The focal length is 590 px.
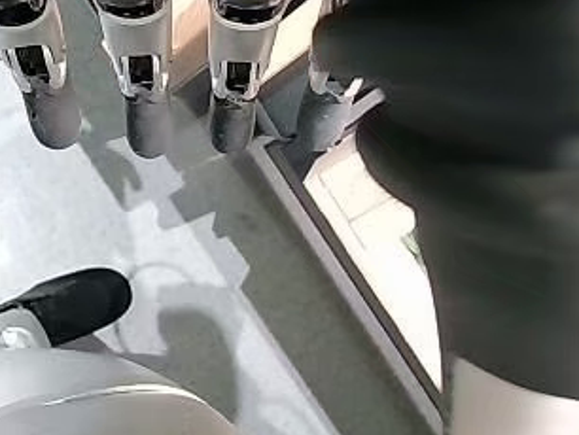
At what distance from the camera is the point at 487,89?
0.178 feet

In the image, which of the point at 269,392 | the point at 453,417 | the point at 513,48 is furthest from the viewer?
the point at 269,392

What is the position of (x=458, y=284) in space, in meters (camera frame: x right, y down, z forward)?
(0.017, 0.007, 0.065)

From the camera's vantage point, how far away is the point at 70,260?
0.623m

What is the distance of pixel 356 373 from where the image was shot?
0.682m

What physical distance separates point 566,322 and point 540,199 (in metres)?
0.012

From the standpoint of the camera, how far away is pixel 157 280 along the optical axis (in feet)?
2.099

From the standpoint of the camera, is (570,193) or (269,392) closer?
(570,193)

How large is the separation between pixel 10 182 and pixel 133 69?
50.3 centimetres

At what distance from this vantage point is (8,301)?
57.9cm

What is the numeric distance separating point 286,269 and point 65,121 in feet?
1.662

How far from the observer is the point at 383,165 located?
0.230 feet

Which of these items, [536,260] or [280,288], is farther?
[280,288]

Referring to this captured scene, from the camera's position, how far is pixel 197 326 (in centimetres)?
64.4

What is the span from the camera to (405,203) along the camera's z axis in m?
0.069

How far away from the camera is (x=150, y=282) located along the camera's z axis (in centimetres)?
63.8

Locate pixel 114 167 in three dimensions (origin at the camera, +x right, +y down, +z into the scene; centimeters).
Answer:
(-19.3, -5.6, 64.1)

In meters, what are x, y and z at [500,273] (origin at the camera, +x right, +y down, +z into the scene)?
(0.020, 0.006, 0.060)

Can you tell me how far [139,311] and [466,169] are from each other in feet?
2.004

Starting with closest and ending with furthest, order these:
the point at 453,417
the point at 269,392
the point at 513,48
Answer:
1. the point at 513,48
2. the point at 453,417
3. the point at 269,392

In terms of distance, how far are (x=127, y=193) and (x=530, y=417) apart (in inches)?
24.16

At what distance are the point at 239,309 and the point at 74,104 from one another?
49.9cm

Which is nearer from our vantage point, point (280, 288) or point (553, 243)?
point (553, 243)
